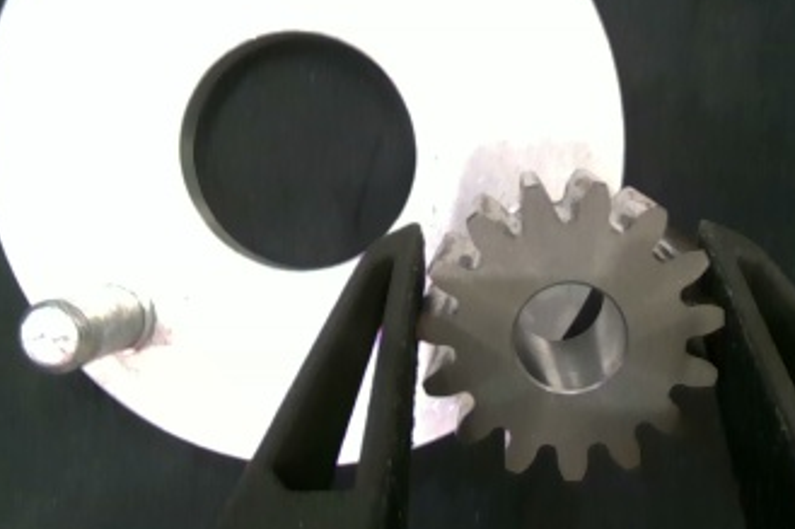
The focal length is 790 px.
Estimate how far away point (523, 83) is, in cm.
16.3
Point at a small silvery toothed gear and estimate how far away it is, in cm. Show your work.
Pixel: (605, 346)
Endpoints: (478, 438), (660, 208)
Apparent span = √((660 − 478)² + (438 − 208)²) = 293 px
Real span ≈ 3.9 cm
Depth = focal length × real span ÷ apparent span = 790 × 3.9 ÷ 293 = 10.5 cm
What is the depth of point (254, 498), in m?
0.075
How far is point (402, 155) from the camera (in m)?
0.172
